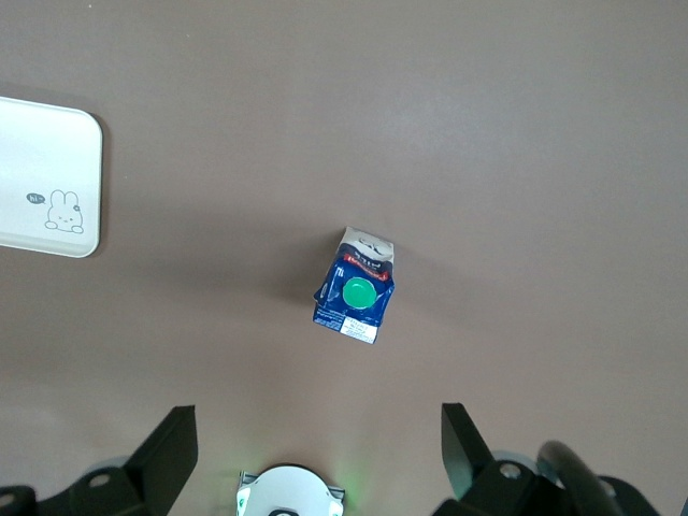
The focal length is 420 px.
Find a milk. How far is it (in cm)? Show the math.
Position in the image: (355, 285)
Edge pixels: (327, 273), (391, 296)
Apparent span = √((391 - 327)² + (296 - 273)²) = 68 px
Actual span ≈ 7.4 cm
Depth = focal length · actual span / apparent span = 420 · 7.4 / 68 = 45.7 cm
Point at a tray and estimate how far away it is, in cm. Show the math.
Position in the image: (48, 177)
Edge pixels: (51, 105), (51, 254)
Apparent span = 254 - 105 = 149 px
Actual span ≈ 22.3 cm
Depth = focal length · actual span / apparent span = 420 · 22.3 / 149 = 62.9 cm
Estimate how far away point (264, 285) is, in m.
0.66
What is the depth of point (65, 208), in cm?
63.0
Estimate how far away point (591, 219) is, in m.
0.61
